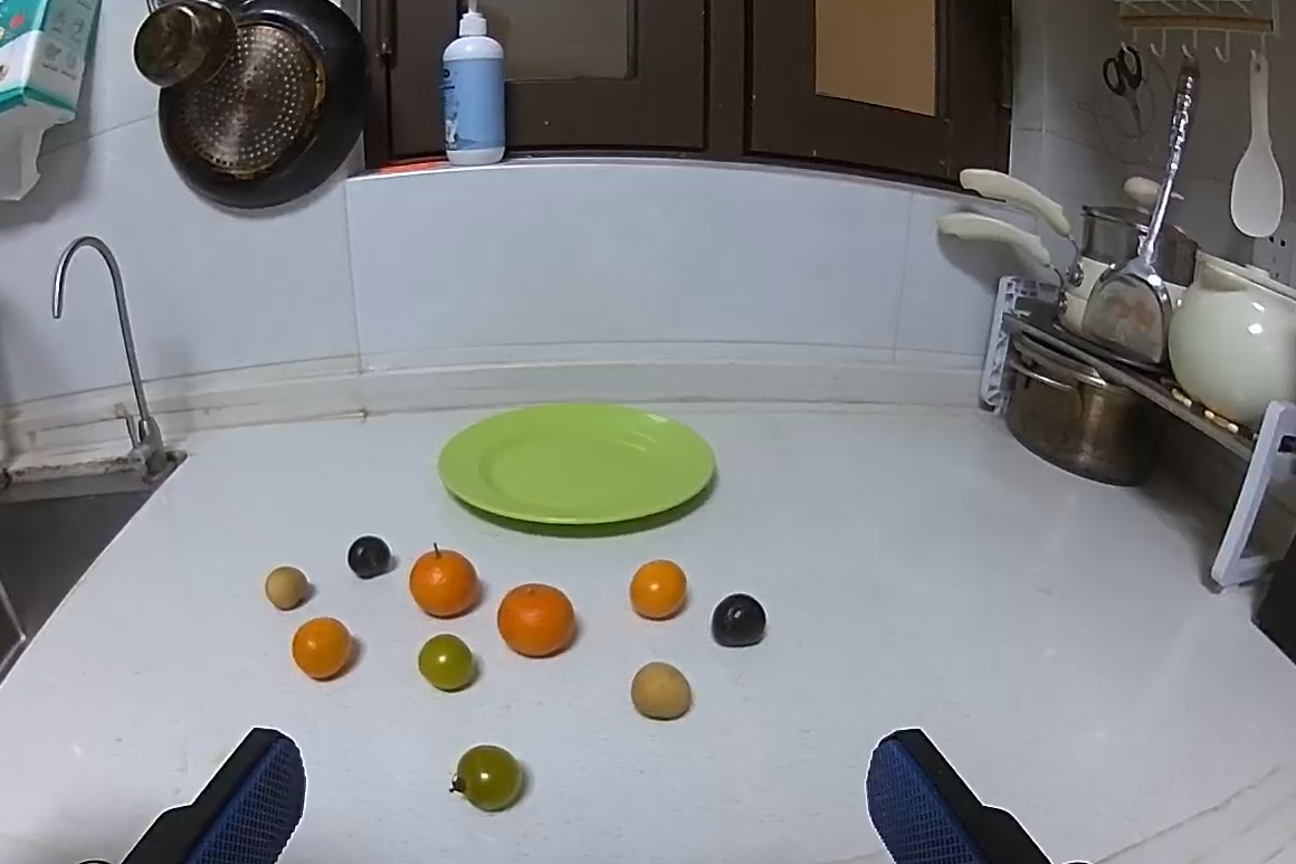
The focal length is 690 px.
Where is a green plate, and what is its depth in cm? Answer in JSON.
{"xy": [541, 463], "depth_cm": 56.6}
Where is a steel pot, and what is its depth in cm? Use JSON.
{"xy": [1080, 423], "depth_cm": 55.0}
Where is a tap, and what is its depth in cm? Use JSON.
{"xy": [150, 448], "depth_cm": 58.5}
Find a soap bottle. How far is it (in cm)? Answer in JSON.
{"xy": [473, 85], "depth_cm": 54.6}
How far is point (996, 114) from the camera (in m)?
0.616
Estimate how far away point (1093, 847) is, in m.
0.232
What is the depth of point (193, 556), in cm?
45.4
